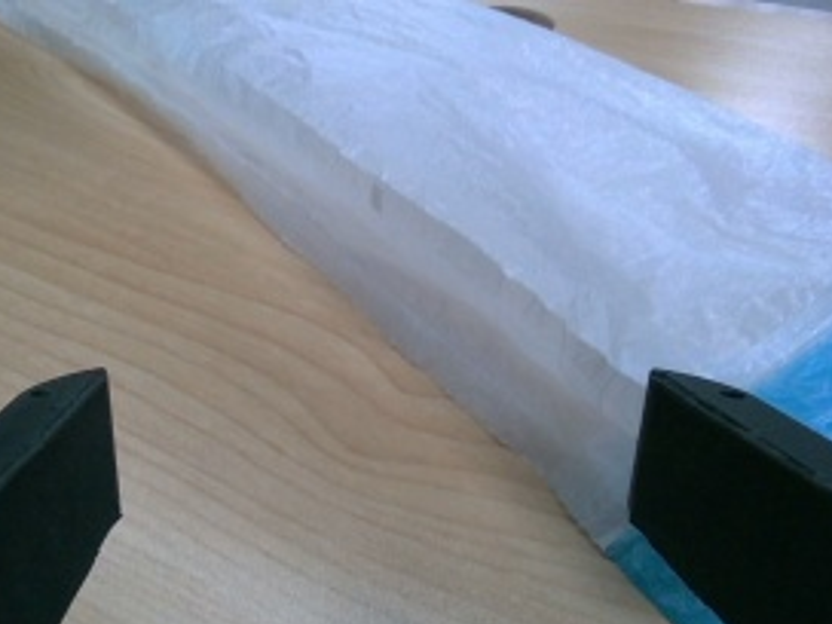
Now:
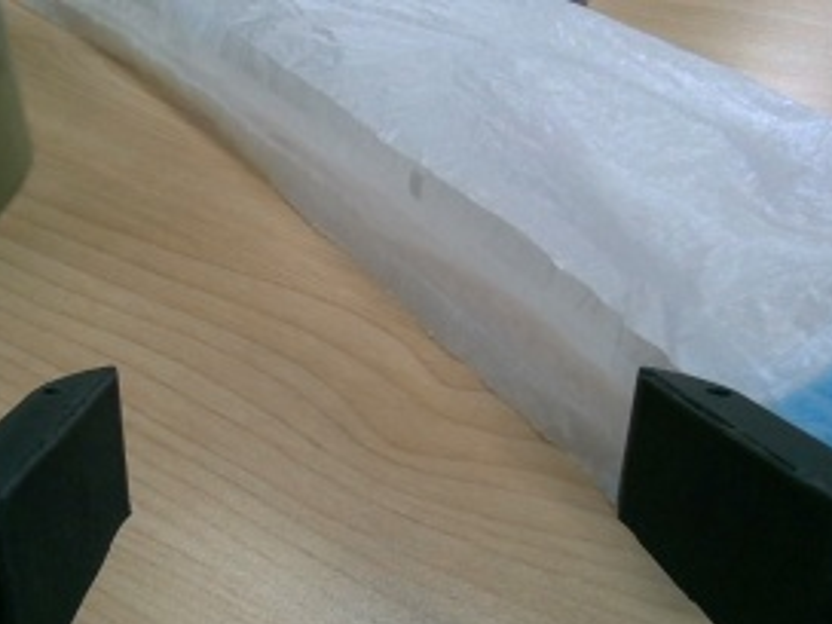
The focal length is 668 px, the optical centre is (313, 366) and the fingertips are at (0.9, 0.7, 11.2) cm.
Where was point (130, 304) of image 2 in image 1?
[101, 316]
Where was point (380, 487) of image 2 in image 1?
[338, 490]
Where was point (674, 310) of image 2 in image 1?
[620, 317]
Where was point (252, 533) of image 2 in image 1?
[213, 535]
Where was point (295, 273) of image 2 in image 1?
[262, 287]
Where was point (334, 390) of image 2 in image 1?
[297, 397]
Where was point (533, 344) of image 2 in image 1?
[487, 350]
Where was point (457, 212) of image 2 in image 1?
[414, 224]
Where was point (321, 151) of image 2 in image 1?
[290, 168]
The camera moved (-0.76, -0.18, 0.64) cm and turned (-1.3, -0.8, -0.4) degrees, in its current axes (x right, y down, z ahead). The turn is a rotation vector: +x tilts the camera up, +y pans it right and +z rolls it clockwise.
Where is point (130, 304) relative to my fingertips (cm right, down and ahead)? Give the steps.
In image 1: (101, 316)
Lens distortion: small
With the camera's turn undone = (101, 316) rotated by (1.3, 0.8, 0.4) degrees = (111, 300)
Parallax in x = 111 - 130 = -19 px
Pixels from centre = 111 - 313 = -202 px
Depth = (focal length * move right - pixels from centre * move ahead) / parallax = (668 * (-0.76) - (-202) * 0.64) / (-19) = (-507.68 - (-129.28)) / (-19) = -378.4 / (-19) = 19.9 cm
Right of the camera = (x - centre x) * depth / focal length = (130 - 313) * 19.9 / 668 = -5.5 cm
Down from the camera = (y - centre y) * depth / focal length = (304 - 366) * 19.9 / 668 = -1.8 cm
Offset = (right, down, depth) - fingertips = (-5.5, -1.8, 19.9) - (0.9, 0.7, 11.2) = (-6.4, -2.5, 8.7) cm
Is that point where the fingertips would close? no
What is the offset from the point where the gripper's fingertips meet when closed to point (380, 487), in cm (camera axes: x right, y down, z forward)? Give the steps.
In image 1: (338, 490)
Lens distortion: small
With the camera's turn undone = (338, 490) rotated by (1.3, 0.8, 0.4) degrees = (346, 475)
Parallax in x = 346 - 380 = -34 px
Pixels from centre = 346 - 313 = 33 px
Depth = (focal length * move right - pixels from centre * move ahead) / parallax = (668 * (-0.76) - 33 * 0.64) / (-34) = (-507.68 - 21.12) / (-34) = -528.8 / (-34) = 15.6 cm
Right of the camera = (x - centre x) * depth / focal length = (380 - 313) * 15.6 / 668 = 1.6 cm
Down from the camera = (y - centre y) * depth / focal length = (487 - 366) * 15.6 / 668 = 2.8 cm
Offset = (right, down, depth) - fingertips = (1.6, 2.8, 15.6) - (0.9, 0.7, 11.2) = (0.7, 2.1, 4.4) cm
Is that point where the fingertips would close? no
